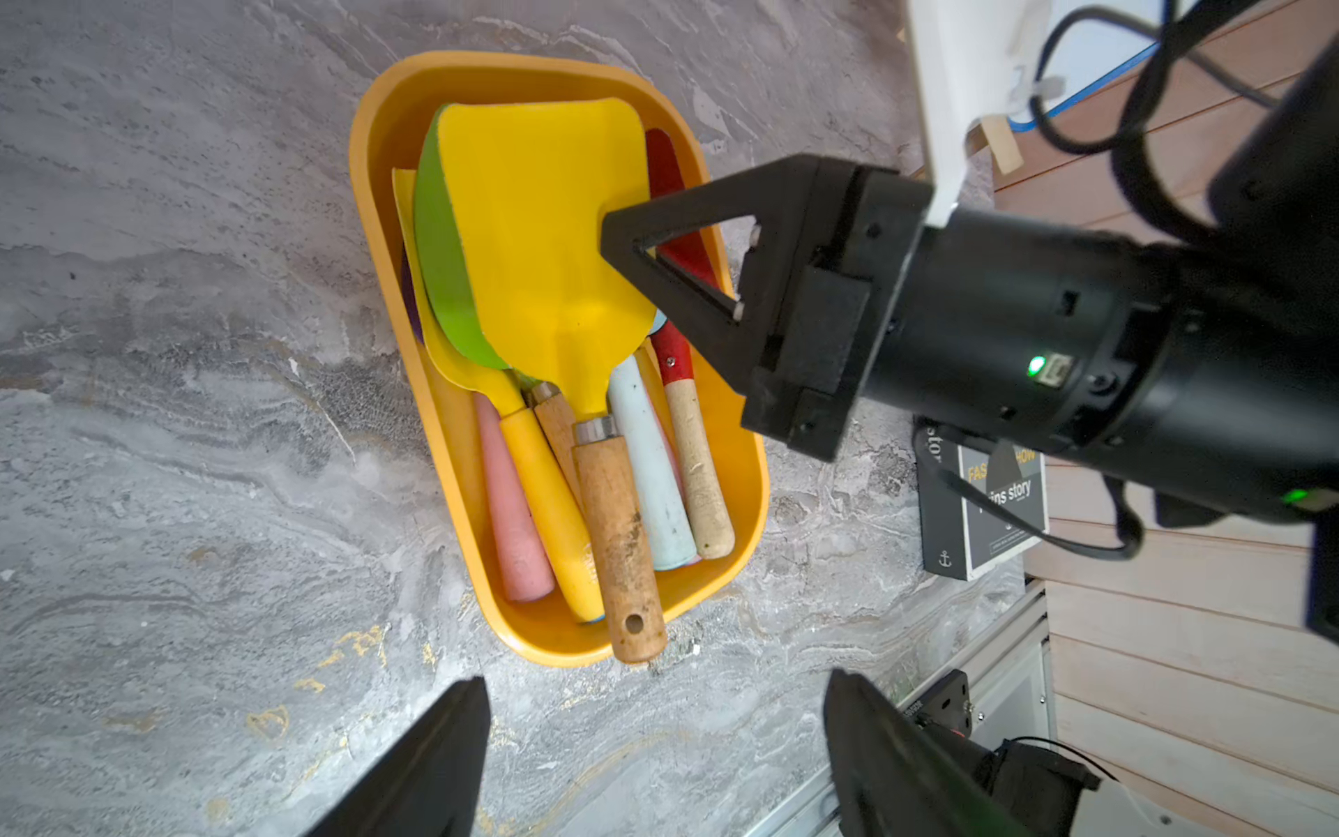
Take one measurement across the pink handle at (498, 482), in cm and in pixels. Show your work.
True size ≈ 9.4 cm
Edges: (474, 403), (535, 600)
Size in the image = sqrt((535 - 474)^2 + (600 - 403)^2) = 206 px
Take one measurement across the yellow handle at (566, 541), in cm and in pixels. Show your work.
True size ≈ 9.9 cm
Edges: (518, 411), (595, 620)
Size in the image = sqrt((595 - 518)^2 + (620 - 411)^2) = 223 px
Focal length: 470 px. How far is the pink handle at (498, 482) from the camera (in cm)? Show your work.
Distance = focal length * true size / size in the image = 470 * 9.4 / 206 = 21.4 cm
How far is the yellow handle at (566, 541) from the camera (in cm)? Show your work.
Distance = focal length * true size / size in the image = 470 * 9.9 / 223 = 20.9 cm
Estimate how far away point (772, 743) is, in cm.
35.5
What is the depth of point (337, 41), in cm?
21.4
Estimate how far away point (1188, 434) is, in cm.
10.0
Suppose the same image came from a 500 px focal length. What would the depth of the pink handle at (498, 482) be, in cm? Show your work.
Distance = focal length * true size / size in the image = 500 * 9.4 / 206 = 22.8 cm
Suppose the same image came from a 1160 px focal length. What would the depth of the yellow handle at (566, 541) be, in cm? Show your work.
Distance = focal length * true size / size in the image = 1160 * 9.9 / 223 = 51.5 cm
